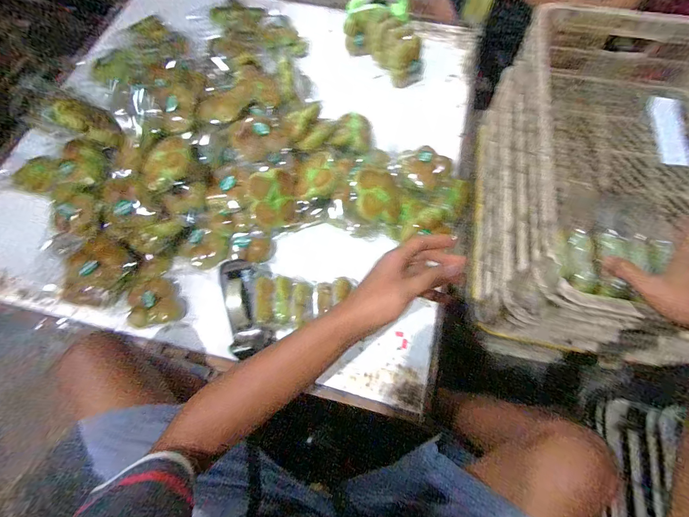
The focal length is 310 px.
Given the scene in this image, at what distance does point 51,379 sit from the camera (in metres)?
0.821

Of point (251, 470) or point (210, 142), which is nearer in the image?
point (251, 470)

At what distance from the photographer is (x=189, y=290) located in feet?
2.426

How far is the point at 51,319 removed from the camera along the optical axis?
0.716 metres

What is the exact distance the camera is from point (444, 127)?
0.905 metres

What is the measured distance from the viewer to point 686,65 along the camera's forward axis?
0.638 metres

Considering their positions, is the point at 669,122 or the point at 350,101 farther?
the point at 350,101

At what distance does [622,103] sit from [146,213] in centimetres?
107.3

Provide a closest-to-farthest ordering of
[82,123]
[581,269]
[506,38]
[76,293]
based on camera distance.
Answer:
[581,269], [82,123], [76,293], [506,38]

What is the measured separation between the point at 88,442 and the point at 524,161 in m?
0.820

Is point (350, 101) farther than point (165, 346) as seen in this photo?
Yes

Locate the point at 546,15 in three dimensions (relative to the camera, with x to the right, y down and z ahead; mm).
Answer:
(386, -466, 597)

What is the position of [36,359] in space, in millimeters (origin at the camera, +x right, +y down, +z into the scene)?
(-776, 255, 785)

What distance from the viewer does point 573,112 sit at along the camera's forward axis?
665 mm

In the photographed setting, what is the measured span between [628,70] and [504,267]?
547 millimetres

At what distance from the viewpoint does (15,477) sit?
2.593 feet

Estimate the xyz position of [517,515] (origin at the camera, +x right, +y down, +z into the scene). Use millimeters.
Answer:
(216, 320, 388)

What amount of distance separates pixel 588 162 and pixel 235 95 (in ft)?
2.677

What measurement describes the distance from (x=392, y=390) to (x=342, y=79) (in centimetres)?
94.0

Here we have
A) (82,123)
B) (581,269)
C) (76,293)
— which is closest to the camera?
(581,269)

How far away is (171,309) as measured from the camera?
0.694 m

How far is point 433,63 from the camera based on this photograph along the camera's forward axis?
977 millimetres

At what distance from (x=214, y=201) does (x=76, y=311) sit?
412 mm
